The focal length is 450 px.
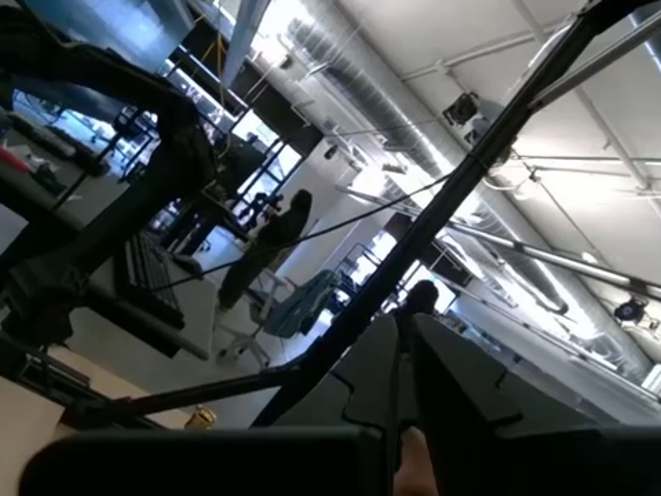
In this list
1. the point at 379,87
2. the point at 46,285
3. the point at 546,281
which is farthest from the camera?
the point at 546,281

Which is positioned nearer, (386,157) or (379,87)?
(379,87)

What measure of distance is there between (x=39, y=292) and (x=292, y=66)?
486.3 centimetres

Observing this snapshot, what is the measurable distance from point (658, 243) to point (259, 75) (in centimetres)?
417.7

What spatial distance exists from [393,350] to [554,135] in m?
3.894

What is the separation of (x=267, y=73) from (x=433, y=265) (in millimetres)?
2877

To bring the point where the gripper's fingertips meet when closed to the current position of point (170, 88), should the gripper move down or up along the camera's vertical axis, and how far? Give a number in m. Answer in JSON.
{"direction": "up", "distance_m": 0.211}

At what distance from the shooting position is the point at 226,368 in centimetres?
360.5

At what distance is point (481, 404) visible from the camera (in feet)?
0.205

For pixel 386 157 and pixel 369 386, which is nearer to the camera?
pixel 369 386

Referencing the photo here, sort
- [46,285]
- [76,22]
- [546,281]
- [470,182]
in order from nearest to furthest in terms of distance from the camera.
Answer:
[46,285] → [470,182] → [76,22] → [546,281]

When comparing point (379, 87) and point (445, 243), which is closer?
point (379, 87)

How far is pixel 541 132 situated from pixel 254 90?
3.000 meters

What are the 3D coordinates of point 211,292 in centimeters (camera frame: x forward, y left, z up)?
(136.2, 35.5, -13.5)

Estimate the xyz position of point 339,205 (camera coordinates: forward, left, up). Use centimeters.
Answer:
(518.9, -11.1, 48.5)

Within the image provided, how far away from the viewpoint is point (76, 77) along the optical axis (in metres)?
0.454

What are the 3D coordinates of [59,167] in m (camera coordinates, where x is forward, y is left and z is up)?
(1.087, 0.636, 0.190)

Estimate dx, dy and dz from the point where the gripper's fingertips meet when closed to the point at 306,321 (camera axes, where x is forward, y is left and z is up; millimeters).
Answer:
(3435, 202, -562)

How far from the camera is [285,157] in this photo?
16.468ft

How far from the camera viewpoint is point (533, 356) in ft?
17.051

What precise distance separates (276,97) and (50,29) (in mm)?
4783

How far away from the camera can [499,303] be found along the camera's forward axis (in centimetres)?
527.9

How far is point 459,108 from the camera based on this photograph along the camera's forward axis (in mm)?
3754

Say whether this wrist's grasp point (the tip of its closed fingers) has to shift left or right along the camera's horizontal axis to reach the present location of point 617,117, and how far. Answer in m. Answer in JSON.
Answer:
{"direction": "right", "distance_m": 1.892}

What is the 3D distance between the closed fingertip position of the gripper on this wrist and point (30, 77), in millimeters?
466

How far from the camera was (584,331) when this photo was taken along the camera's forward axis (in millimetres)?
5174

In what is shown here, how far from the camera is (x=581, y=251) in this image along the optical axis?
4.515 meters
